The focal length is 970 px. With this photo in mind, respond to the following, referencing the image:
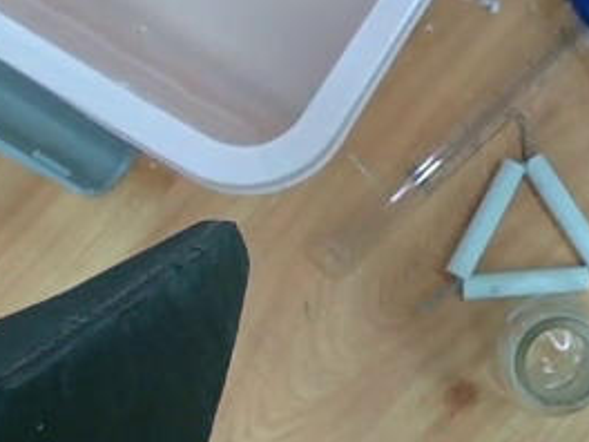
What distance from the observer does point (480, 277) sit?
40.8 centimetres

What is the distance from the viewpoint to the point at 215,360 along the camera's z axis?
0.15 meters

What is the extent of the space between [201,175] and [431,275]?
6.34 inches

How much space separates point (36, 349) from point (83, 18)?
1.156 feet

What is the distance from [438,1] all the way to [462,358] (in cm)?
15.8

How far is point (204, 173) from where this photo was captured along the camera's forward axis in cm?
28.9

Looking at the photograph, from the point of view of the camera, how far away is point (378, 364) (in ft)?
1.39

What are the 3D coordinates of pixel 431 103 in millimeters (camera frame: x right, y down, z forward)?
(61, -52, 423)

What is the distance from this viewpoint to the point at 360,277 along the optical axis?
16.75 inches

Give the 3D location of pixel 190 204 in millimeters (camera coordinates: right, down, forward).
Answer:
(-42, -8, 439)

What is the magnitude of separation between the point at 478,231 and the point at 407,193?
37 mm

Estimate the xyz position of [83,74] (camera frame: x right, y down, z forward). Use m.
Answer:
(-0.059, -0.043, 0.295)

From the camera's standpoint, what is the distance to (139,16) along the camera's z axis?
1.450ft

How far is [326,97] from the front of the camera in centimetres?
28.4

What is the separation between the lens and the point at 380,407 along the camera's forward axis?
0.42 meters

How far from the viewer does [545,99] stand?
414 millimetres

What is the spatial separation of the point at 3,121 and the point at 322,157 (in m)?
0.10

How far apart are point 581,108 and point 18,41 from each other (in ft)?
0.76
